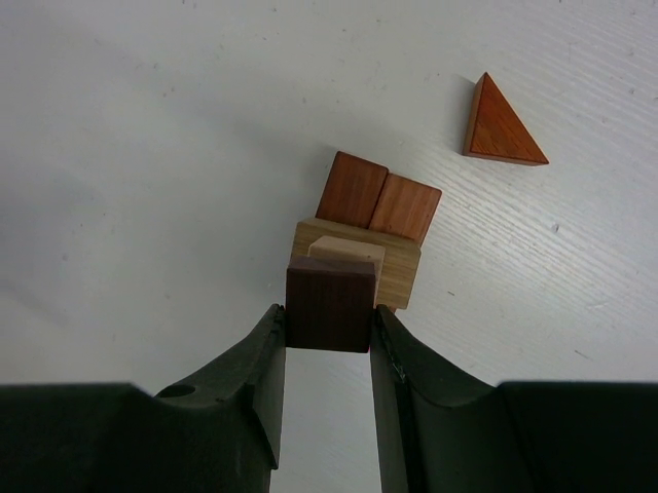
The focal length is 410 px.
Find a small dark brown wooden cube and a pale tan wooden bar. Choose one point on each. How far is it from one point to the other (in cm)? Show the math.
Small dark brown wooden cube: pixel (329, 290), depth ≈ 13.8 cm
Pale tan wooden bar: pixel (399, 274), depth ≈ 19.0 cm
Gap in the image plane ≈ 3.2 cm
Depth gap = 19.0 − 13.8 = 5.2 cm
Straight-line distance = √(gap in the image plane² + depth gap²) = √(3.2² + 5.2²) = 6.1 cm
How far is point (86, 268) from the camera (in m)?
0.295
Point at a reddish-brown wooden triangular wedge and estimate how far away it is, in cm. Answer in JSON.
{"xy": [499, 125], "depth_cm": 21.1}
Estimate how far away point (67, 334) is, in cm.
30.7
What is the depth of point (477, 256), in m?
0.251
